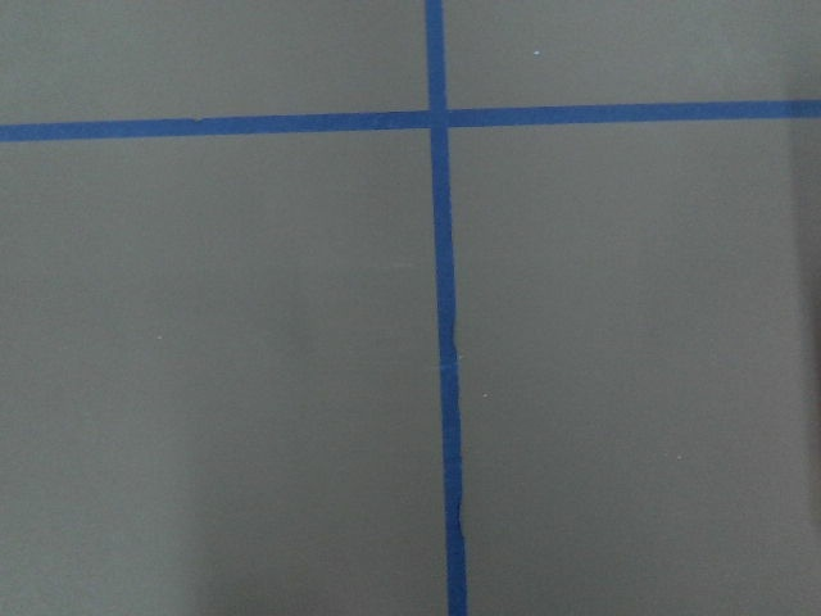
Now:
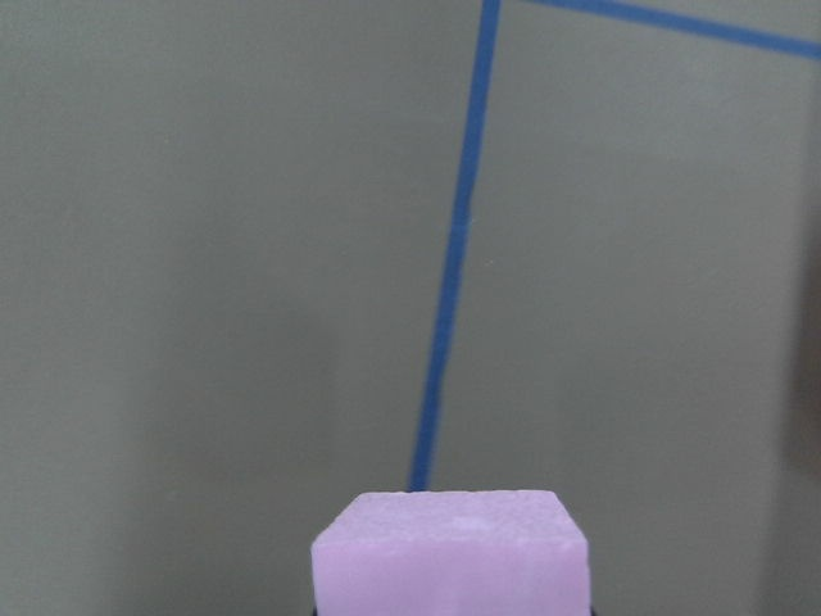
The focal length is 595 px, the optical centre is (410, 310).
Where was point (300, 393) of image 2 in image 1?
[324, 551]
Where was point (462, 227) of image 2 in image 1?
[452, 365]
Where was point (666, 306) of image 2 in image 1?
[668, 408]
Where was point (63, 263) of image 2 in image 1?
[92, 464]
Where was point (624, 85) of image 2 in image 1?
[593, 191]
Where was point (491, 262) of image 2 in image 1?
[486, 395]
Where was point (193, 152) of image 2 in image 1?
[188, 339]
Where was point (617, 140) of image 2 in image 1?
[594, 249]
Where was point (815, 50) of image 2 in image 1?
[792, 111]
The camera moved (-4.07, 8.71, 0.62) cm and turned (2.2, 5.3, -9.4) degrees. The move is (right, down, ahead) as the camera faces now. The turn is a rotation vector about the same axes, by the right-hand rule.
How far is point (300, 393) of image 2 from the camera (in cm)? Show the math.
Same point in image 1: (324, 551)
Lens distortion: small
Without the rotation = (324, 551) rotated by (-2.2, -5.3, 9.4) degrees = (223, 561)
Shift in y = 561 - 393 = 168 px
Pixels from centre = 561 - 310 = 251 px
Depth = (focal length * move down - pixels from centre * move ahead) / shift = (595 * 8.71 - 251 * 0.62) / 168 = (5182.45 - 155.62) / 168 = 5026.83 / 168 = 29.9 cm
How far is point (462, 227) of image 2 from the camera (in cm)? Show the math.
Same point in image 1: (452, 365)
Lens distortion: small
Without the rotation = (452, 365) rotated by (-2.2, -5.3, 9.4) degrees = (386, 390)
Shift in y = 390 - 227 = 163 px
Pixels from centre = 390 - 310 = 80 px
Depth = (focal length * move down - pixels from centre * move ahead) / shift = (595 * 8.71 - 80 * 0.62) / 163 = (5182.45 - 49.6) / 163 = 5132.85 / 163 = 31.5 cm
